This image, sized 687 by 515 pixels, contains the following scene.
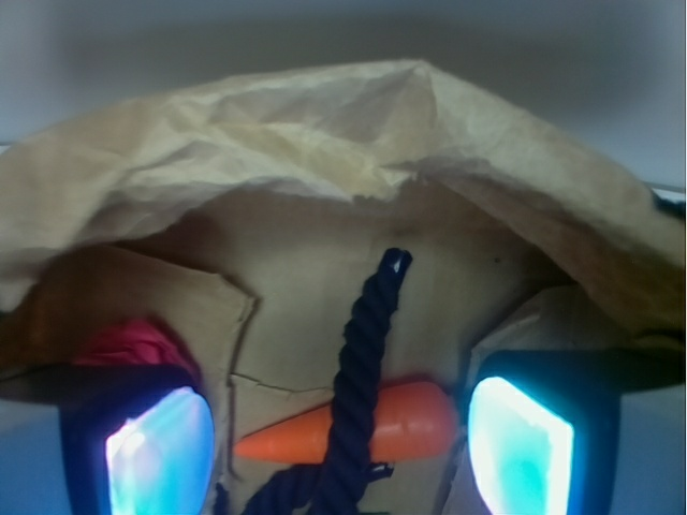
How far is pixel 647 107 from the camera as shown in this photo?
0.478 feet

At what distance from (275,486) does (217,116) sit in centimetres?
15.6

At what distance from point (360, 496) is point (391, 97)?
13.0cm

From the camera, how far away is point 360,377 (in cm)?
13.3

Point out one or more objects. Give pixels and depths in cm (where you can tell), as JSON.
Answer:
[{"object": "rope", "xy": [361, 397]}, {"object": "carrot", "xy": [413, 422], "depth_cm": 13.5}]

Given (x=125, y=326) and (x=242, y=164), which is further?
(x=125, y=326)

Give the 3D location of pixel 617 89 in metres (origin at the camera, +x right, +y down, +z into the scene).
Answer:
(0.132, -0.078, 0.145)

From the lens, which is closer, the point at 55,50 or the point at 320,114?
the point at 320,114

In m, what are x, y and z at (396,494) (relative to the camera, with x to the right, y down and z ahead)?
(0.033, 0.109, 0.161)

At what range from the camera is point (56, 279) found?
0.509 ft

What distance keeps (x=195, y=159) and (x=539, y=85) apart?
15.5cm

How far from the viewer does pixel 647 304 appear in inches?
3.14

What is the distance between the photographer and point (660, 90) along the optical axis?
0.145 m

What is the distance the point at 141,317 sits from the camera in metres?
0.156

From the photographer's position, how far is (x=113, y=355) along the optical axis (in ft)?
0.446

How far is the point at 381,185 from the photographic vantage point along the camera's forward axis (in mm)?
67

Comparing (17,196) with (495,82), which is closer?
(17,196)
